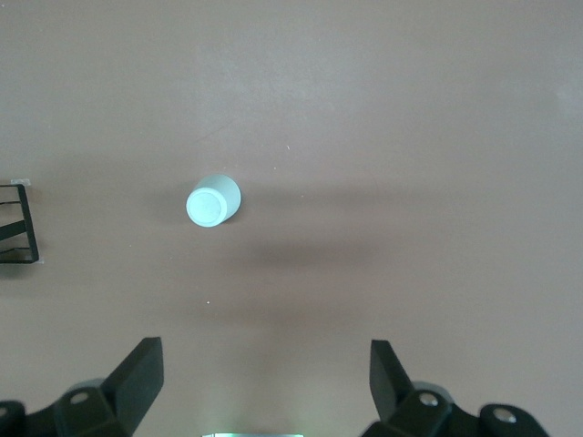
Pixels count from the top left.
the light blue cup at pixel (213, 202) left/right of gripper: left
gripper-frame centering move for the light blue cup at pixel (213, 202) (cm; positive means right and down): (-9.5, -4.6)
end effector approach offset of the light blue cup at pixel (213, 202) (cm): 32.5
